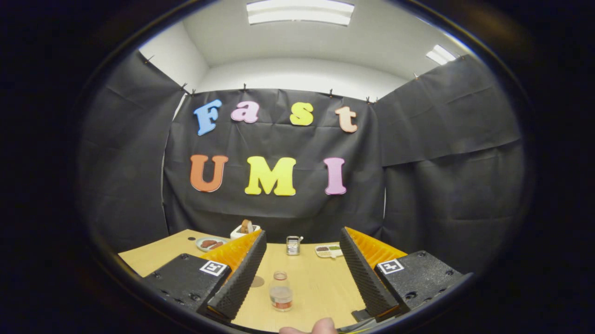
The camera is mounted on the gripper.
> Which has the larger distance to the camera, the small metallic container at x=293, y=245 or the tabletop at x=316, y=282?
the small metallic container
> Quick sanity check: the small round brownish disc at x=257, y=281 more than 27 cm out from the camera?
yep
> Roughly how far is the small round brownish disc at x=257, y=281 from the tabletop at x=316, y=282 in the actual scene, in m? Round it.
0.24 m
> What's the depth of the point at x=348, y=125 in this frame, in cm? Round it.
124 cm
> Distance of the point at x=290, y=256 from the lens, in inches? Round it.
27 in
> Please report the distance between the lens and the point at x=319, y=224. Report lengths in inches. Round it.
40 in
